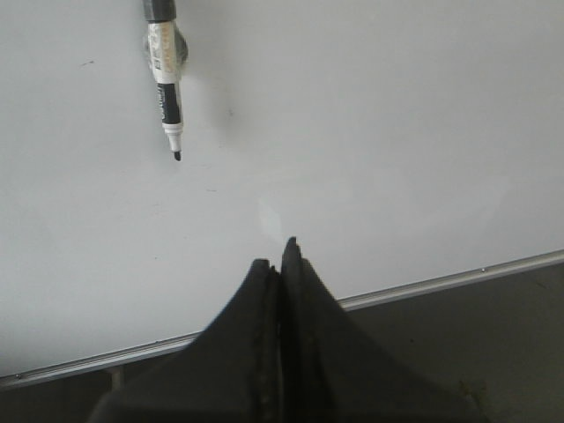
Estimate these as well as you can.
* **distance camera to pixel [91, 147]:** 33 cm
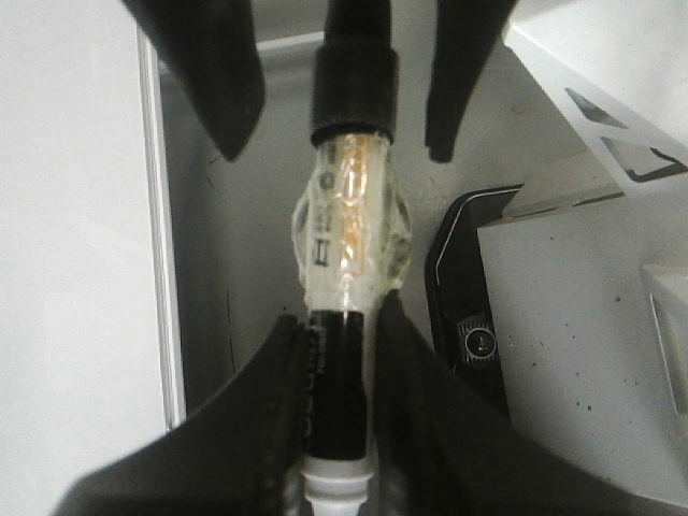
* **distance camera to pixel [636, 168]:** 45 cm
